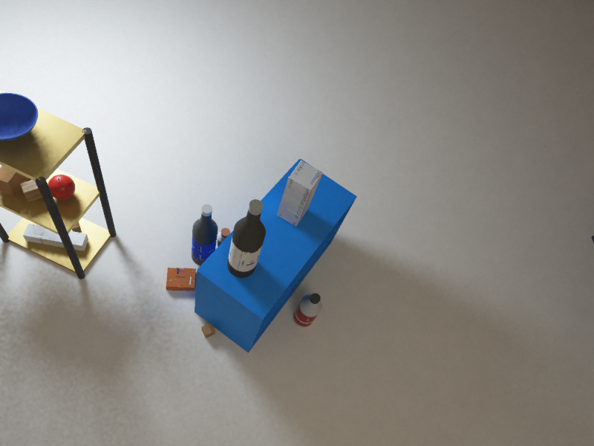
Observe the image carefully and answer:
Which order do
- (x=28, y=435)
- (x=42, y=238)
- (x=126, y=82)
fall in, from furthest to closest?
1. (x=126, y=82)
2. (x=42, y=238)
3. (x=28, y=435)

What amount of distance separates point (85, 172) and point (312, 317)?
937mm

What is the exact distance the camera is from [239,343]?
4.848ft

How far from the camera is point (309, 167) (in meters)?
1.268

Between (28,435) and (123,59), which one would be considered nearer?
(28,435)

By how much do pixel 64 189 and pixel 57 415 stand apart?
24.02 inches

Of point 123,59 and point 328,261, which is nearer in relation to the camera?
point 328,261

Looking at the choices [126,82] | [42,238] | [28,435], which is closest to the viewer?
[28,435]

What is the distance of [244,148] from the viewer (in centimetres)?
189.1

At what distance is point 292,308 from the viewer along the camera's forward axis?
1.597 metres

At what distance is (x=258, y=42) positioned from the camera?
2.211 meters

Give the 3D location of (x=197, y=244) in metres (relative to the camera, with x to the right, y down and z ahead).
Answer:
(-0.307, 0.065, 1.489)

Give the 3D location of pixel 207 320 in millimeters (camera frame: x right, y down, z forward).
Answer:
(-277, 300, 1503)

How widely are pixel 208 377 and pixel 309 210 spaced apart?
22.67 inches

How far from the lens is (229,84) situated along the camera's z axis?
2044 mm

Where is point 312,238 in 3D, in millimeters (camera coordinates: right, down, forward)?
(45, 45, 1381)

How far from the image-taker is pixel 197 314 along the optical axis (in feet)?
4.994

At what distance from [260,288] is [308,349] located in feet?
1.230

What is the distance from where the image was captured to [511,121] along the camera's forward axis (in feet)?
7.518

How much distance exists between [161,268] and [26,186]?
0.471 meters

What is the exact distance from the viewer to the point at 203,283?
1298 millimetres

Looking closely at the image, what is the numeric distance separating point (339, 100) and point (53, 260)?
130.5cm
